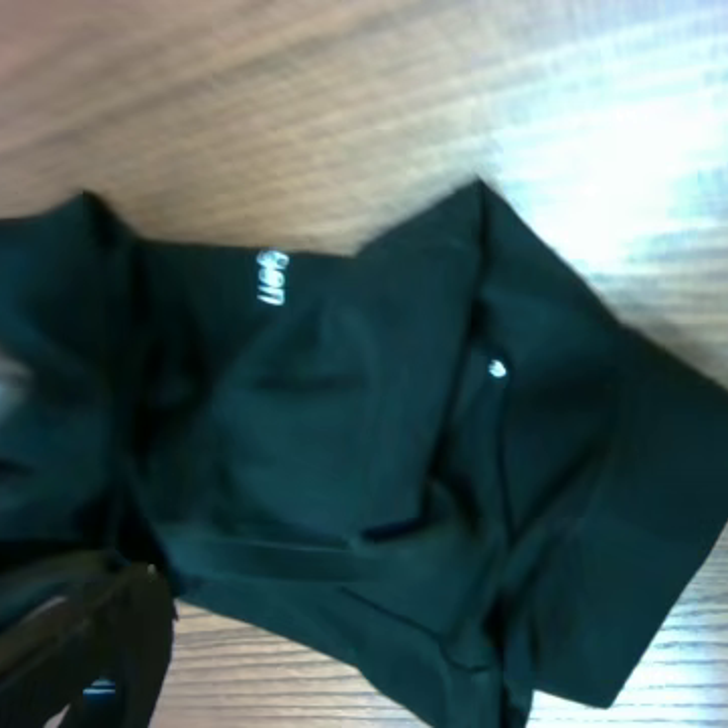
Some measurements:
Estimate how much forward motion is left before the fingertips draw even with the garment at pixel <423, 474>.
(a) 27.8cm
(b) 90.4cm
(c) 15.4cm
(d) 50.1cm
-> (c) 15.4cm
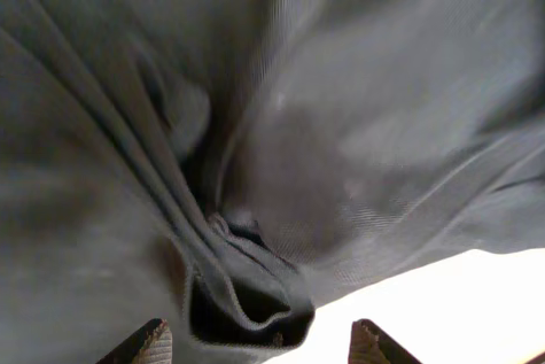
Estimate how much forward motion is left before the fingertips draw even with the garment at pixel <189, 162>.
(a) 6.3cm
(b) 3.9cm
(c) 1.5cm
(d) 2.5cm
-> (a) 6.3cm
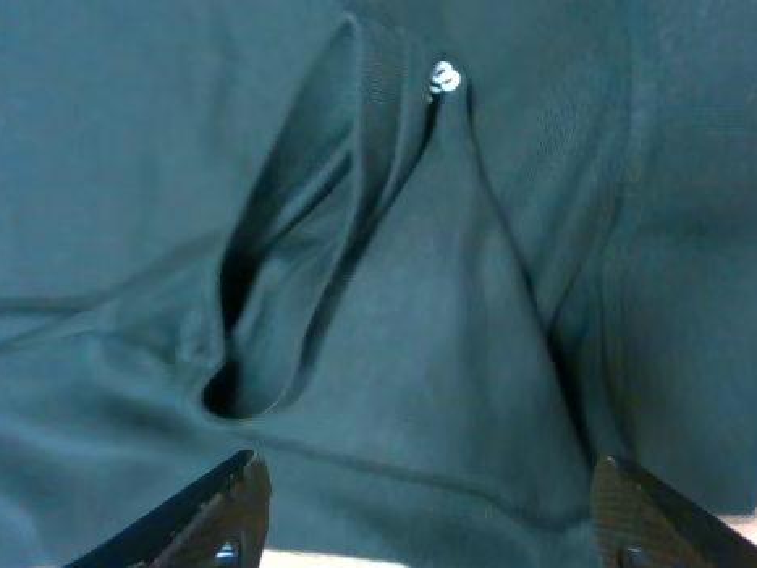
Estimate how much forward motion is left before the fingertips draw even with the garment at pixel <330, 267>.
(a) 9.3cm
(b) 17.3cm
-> (a) 9.3cm
